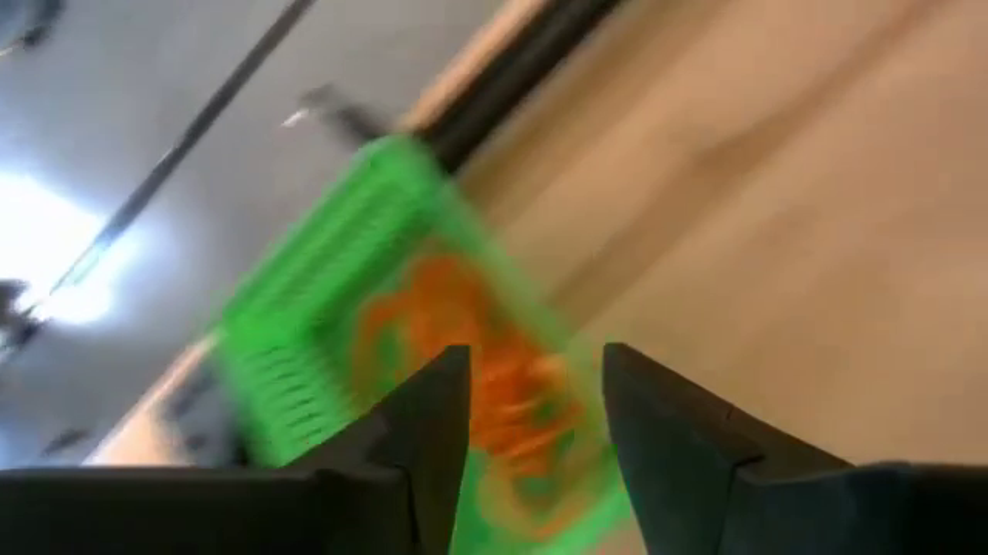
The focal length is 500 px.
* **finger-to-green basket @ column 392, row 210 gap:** 12.6 cm.
